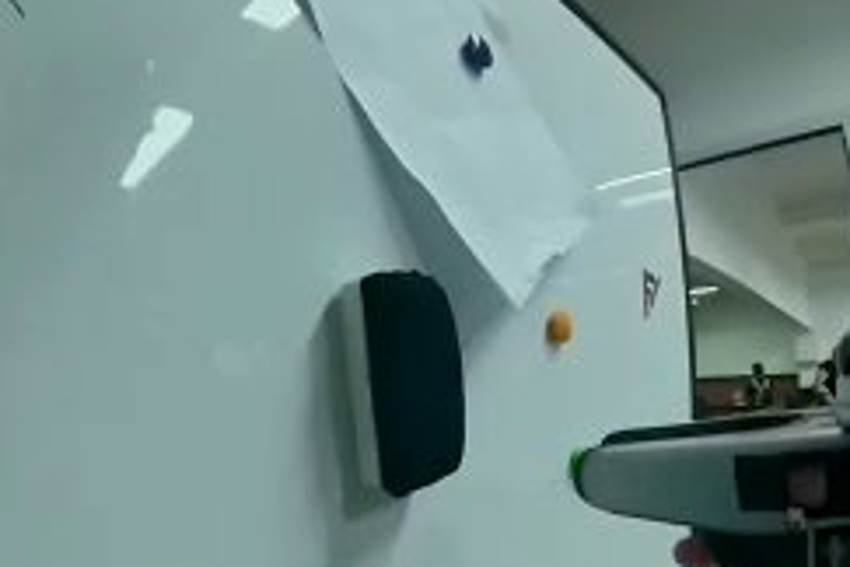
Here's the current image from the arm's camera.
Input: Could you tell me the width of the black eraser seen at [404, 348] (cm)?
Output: That'd be about 6 cm.
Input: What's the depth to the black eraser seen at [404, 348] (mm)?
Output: Approximately 266 mm.
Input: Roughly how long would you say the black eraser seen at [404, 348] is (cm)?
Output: My estimate is 11 cm.
